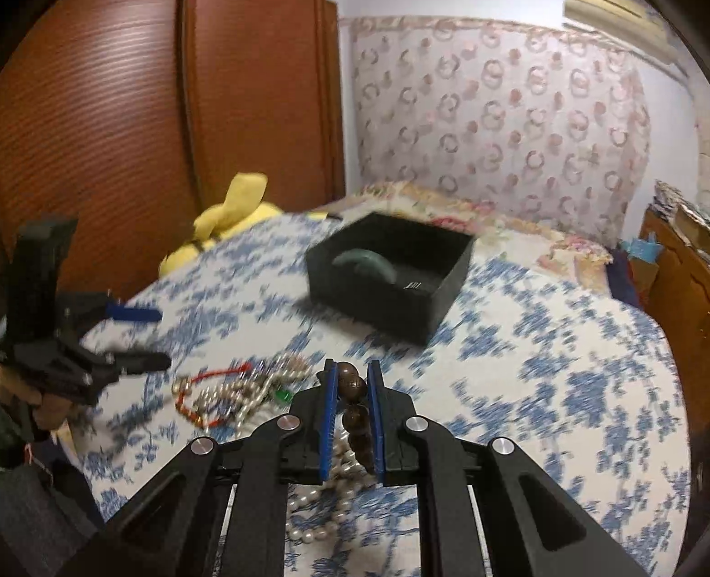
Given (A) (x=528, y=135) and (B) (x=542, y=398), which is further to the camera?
(A) (x=528, y=135)

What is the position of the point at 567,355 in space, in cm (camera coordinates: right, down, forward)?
(20.0, 6.0, 20.1)

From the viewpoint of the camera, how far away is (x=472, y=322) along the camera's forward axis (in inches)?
9.80

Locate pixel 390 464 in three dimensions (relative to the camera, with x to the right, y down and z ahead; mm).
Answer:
(10, 48, 65)

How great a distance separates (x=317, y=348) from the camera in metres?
0.23

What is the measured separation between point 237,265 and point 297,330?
0.17 meters

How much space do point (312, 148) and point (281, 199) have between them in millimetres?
313

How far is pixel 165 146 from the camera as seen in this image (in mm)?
652

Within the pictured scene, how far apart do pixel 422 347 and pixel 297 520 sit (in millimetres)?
164

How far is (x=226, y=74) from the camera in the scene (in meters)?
0.68

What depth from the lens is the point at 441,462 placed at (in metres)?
0.06

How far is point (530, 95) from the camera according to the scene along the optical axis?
1.26 m

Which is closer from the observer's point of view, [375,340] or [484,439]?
[484,439]

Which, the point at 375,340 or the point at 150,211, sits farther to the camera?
the point at 150,211

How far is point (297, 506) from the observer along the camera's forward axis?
124mm

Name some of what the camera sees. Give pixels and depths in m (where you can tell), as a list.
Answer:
- red cord (230,371)
- open black box (390,284): 0.210 m
- floral blue-and-white cloth (557,393): 0.171 m
- green bangle (367,263)

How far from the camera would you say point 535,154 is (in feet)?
4.84

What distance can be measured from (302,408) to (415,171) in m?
2.23
